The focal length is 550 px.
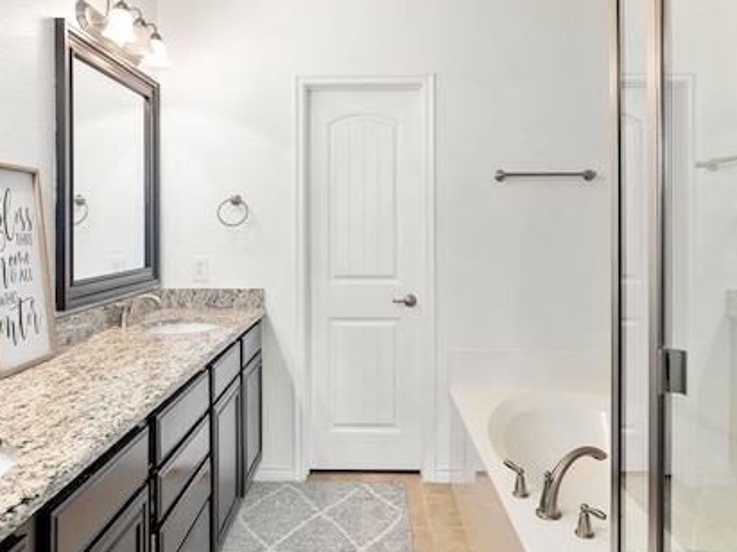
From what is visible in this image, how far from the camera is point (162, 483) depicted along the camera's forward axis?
1.49 m

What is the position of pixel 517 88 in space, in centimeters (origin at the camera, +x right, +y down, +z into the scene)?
(76, -96, 273)

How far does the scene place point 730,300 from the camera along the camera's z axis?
3.95 ft

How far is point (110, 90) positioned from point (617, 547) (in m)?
2.42

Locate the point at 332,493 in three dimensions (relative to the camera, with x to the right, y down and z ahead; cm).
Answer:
(-18, 105, 273)

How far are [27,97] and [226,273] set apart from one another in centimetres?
127

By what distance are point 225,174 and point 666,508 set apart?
2.29 metres

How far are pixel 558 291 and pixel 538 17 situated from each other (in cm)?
140

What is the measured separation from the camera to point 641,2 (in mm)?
1370

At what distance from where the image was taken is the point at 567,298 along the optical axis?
281 cm

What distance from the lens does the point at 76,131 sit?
2.01m

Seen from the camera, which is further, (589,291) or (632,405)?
(589,291)

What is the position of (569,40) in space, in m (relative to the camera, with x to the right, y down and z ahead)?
(1.02, -1.20, 2.71)

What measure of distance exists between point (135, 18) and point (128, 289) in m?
1.19

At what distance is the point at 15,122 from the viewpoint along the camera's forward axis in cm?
167

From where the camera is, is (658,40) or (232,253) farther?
(232,253)

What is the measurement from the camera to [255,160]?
9.05ft

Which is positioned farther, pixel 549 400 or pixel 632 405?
pixel 549 400

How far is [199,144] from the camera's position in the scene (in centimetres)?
275

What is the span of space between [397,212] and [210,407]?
1.39 meters

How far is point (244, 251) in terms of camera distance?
2.80m
